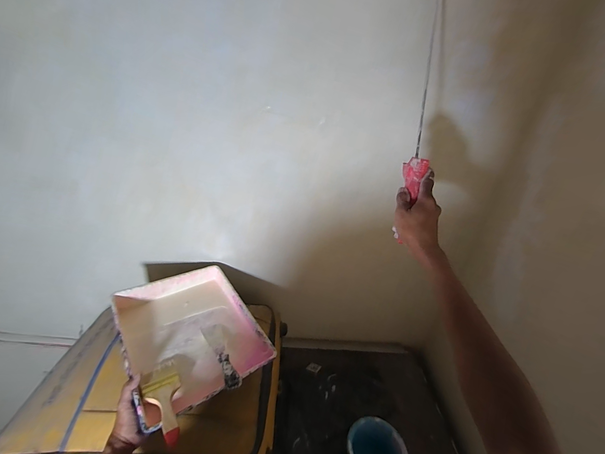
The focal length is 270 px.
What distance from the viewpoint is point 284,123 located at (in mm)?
695

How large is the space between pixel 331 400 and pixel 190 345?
524 mm

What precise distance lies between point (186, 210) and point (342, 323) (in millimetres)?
735

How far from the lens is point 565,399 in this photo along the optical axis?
0.560 m

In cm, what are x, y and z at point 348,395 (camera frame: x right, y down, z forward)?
(15.5, 56.8, 91.6)

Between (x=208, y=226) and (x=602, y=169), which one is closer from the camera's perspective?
(x=602, y=169)

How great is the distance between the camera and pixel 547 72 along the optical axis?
2.015 feet

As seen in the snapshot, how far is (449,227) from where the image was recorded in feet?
2.914

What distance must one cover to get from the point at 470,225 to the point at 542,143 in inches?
10.72

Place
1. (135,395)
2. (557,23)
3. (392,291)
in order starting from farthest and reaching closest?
1. (392,291)
2. (557,23)
3. (135,395)

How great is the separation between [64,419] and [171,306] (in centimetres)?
29.2

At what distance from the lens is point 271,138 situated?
72.0 centimetres

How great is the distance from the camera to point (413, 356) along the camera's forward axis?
1066mm

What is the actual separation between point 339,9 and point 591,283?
779 mm

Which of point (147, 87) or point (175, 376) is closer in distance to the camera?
point (175, 376)

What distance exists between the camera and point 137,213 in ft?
2.654

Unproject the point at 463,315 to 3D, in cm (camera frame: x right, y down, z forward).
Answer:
(20.4, 11.3, 34.4)

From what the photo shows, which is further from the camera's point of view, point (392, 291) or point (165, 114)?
point (392, 291)

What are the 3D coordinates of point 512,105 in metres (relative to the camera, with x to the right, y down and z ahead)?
(0.535, -0.309, 0.689)

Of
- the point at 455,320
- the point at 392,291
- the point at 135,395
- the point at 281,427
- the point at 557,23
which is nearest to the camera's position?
the point at 455,320

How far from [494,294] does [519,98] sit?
507 mm

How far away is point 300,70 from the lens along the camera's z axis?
0.644 m

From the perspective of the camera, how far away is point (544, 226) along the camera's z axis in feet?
2.085
